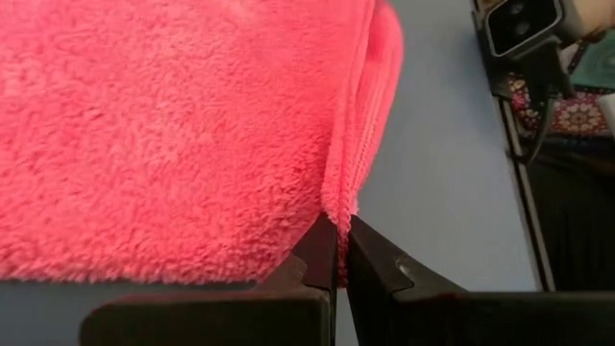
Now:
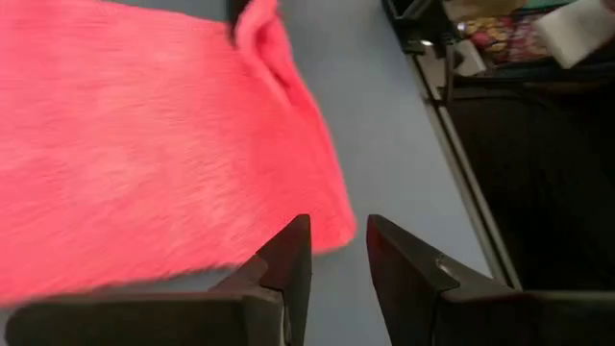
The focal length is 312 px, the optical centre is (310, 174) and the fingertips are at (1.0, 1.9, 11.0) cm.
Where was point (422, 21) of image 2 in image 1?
[522, 65]
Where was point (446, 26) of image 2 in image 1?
[555, 78]
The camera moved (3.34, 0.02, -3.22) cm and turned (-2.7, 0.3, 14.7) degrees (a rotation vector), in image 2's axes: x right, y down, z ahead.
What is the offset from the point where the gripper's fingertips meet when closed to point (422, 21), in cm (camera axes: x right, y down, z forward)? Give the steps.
Same point in image 1: (522, 65)
Lens distortion: small
With the camera's turn undone = (522, 65) rotated by (2.7, -0.3, -14.7) degrees = (487, -3)
Disparity in x = 487 - 422 = 65 px
Pixels from centre = 487 - 310 = 177 px
Depth = (focal length * move right - pixels from centre * move ahead) / disparity = (312 * 3.34 - 177 * (-3.22)) / 65 = (1042.08 - (-569.94)) / 65 = 1612.02 / 65 = 24.8 cm
Right of the camera: about 9.0 cm
Down from the camera: about -12.3 cm
From the fingertips = (right, down, depth) - fingertips = (9.0, -12.3, 24.8) - (1.0, 1.9, 11.0) = (8.0, -14.2, 13.8) cm
Between the fingers? no
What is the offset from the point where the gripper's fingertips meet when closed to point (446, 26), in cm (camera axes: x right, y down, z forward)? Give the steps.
Same point in image 1: (555, 78)
Lens distortion: small
With the camera's turn undone = (555, 78) rotated by (2.7, -0.3, -14.7) degrees = (523, 2)
Disparity in x = 523 - 446 = 77 px
Pixels from centre = 523 - 310 = 213 px
Depth = (focal length * move right - pixels from centre * move ahead) / disparity = (312 * 3.34 - 213 * (-3.22)) / 77 = (1042.08 - (-685.86)) / 77 = 1727.94 / 77 = 22.4 cm
Right of the camera: about 9.9 cm
Down from the camera: about -10.8 cm
From the fingertips = (right, down, depth) - fingertips = (9.9, -10.8, 22.4) - (1.0, 1.9, 11.0) = (8.9, -12.7, 11.4) cm
Between the fingers? no
